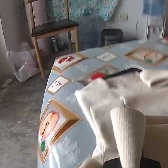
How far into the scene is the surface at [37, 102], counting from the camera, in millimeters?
Approx. 1206 mm.
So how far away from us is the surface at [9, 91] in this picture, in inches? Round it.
Approx. 55 in.
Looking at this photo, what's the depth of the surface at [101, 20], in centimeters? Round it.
Approx. 192 cm.
